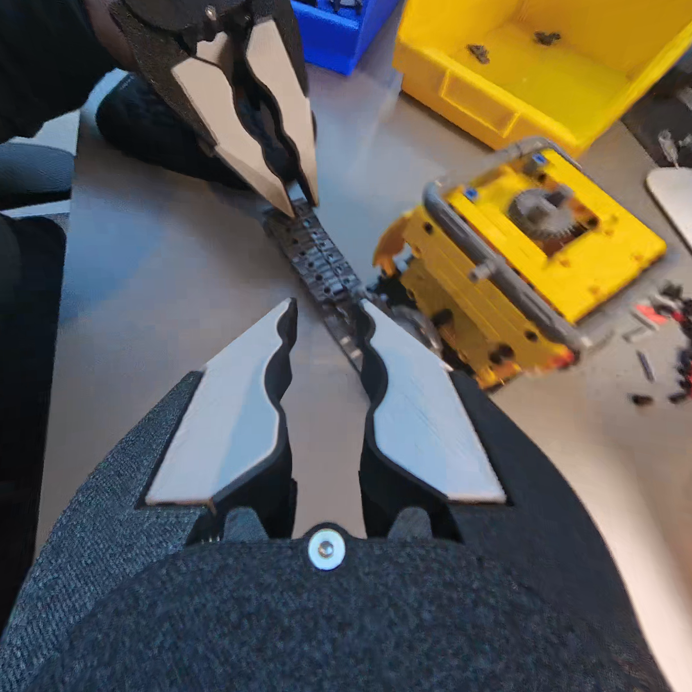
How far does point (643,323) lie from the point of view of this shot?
28.4 cm
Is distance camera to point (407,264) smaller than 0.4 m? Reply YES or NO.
YES
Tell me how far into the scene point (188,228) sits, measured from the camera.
25.4 cm
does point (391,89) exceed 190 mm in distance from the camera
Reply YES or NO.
YES
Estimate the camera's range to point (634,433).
24.5 cm
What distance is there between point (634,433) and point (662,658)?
12.3 cm
